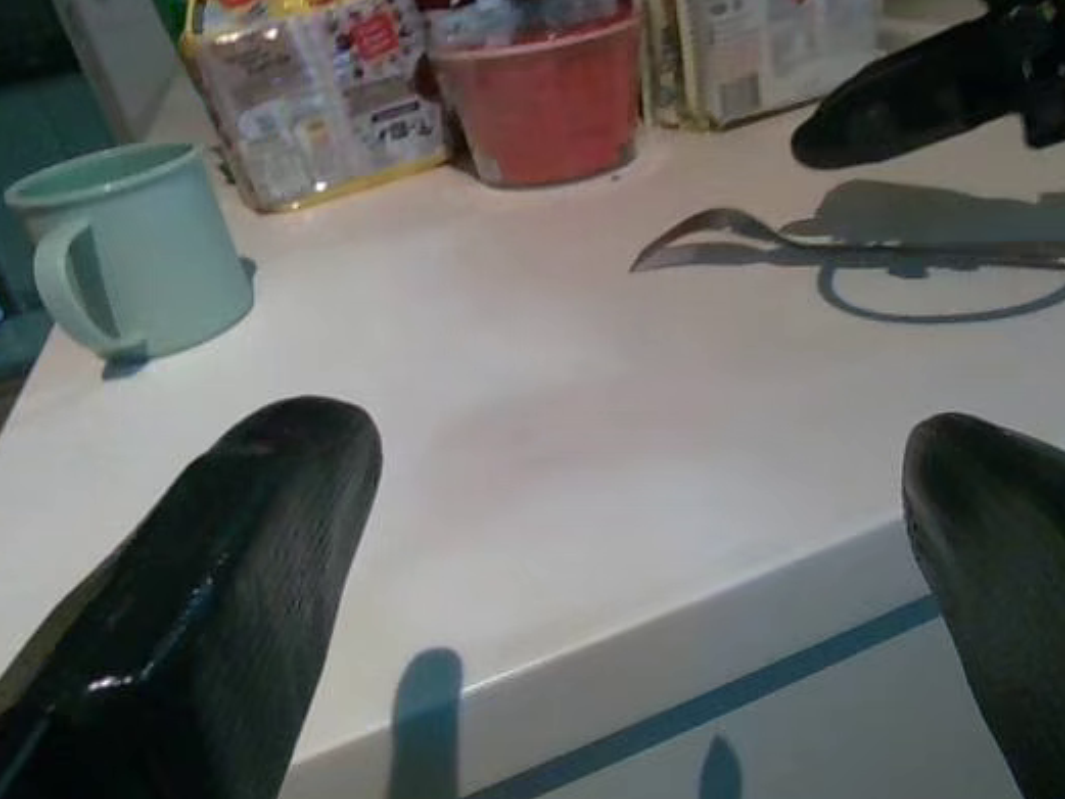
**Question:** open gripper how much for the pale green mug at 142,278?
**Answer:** 8.4cm

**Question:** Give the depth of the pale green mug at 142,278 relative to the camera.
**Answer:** 35.1cm

